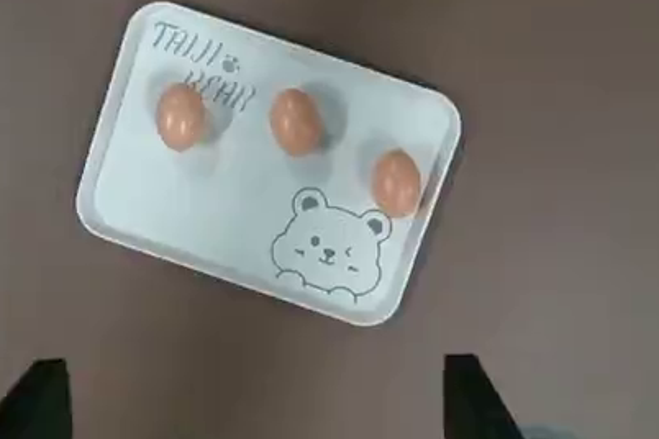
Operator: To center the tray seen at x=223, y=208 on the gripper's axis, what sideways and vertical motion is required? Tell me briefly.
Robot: Go 0.060 m to the left and 0.060 m down.
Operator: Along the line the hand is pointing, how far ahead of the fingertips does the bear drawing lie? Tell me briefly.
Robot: The bear drawing: 0.417 m.
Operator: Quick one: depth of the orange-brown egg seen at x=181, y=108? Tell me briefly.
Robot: That's 0.539 m.
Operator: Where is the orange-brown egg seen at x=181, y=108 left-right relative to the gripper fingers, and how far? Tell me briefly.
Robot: It comes to 0.091 m to the left.
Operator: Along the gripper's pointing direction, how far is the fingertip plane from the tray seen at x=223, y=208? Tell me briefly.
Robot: 0.422 m more.
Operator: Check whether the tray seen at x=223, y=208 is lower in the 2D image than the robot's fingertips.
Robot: No.
